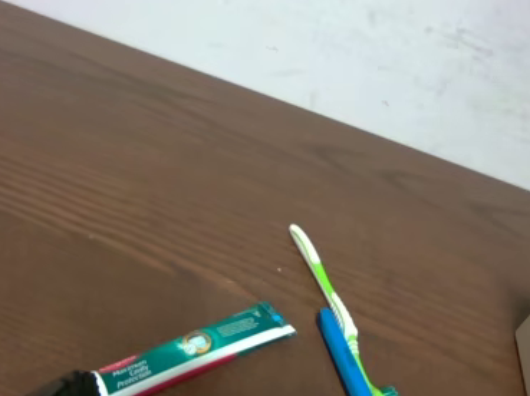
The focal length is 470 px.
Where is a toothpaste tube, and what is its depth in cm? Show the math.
Location: (147, 372)
Edge pixels: (185, 335), (201, 372)
Size in pixels = sqrt((201 - 185)^2 + (372 - 335)^2) = 40 px
Real size: about 2.2 cm
Distance = focal length * real size / size in pixels = 470 * 2.2 / 40 = 25.9 cm
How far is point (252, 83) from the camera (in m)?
0.596
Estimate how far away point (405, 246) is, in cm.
43.1
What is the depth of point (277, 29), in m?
0.553
